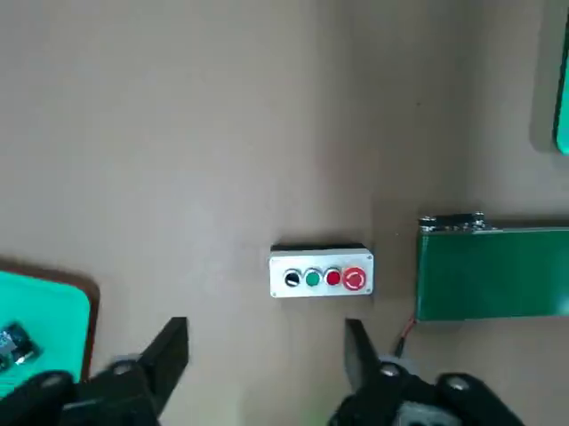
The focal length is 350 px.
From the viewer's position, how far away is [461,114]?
0.587m

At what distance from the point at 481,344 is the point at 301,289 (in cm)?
39.6

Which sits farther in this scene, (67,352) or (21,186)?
(67,352)

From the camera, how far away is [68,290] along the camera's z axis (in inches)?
24.04

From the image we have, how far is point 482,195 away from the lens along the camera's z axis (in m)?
0.614

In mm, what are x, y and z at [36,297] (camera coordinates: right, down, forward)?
(-457, 147, 627)

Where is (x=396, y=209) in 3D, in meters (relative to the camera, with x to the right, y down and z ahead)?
(0.197, -0.014, 0.617)

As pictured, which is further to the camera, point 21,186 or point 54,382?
point 21,186

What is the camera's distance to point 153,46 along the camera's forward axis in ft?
1.829

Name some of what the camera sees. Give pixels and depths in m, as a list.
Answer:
- control box (320, 271): 0.563 m

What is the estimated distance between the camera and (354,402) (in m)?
0.085

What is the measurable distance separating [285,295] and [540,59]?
57.9 centimetres

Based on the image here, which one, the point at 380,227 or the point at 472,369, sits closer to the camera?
the point at 380,227

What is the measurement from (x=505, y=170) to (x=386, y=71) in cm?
27.6

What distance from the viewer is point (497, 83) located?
1.897ft

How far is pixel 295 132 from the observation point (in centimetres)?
58.8

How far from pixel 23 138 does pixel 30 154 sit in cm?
2.9

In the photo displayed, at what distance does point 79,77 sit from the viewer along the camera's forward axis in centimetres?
56.5
